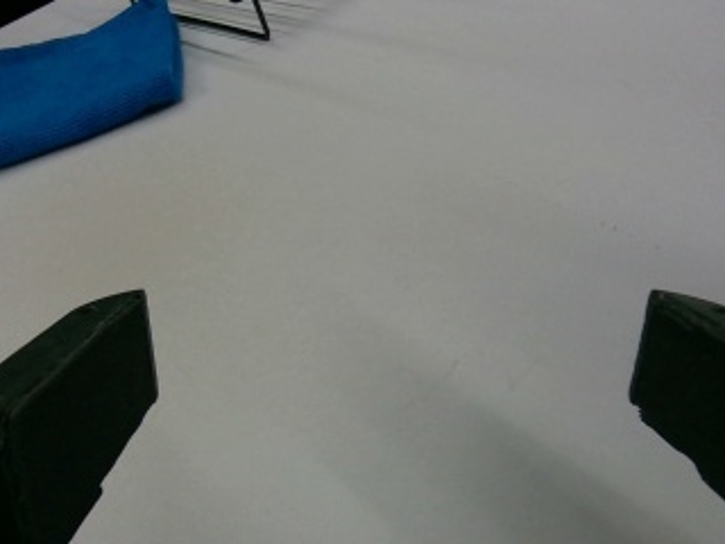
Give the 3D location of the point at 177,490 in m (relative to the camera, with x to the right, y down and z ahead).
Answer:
(-0.057, 0.067, 0.148)

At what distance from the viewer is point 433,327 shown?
168 millimetres

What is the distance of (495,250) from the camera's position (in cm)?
18.4

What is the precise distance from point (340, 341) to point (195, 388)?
0.054 meters

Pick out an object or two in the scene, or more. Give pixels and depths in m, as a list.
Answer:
- cloth [64,87]: 0.327 m

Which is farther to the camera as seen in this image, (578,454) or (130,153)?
(130,153)

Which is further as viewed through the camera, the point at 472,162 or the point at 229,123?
the point at 229,123

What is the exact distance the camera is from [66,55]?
36.1cm

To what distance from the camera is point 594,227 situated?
7.14 inches

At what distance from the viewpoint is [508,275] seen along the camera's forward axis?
0.175 metres

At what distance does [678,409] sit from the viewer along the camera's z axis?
0.081 m

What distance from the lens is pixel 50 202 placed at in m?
0.269

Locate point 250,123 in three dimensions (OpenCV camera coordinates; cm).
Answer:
(-6.4, -8.5, 27.9)

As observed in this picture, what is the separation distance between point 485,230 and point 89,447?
0.508 ft

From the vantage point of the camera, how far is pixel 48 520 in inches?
2.48

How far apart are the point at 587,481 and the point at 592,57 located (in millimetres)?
211

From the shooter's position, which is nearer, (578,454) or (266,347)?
(578,454)

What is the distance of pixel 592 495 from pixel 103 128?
324mm
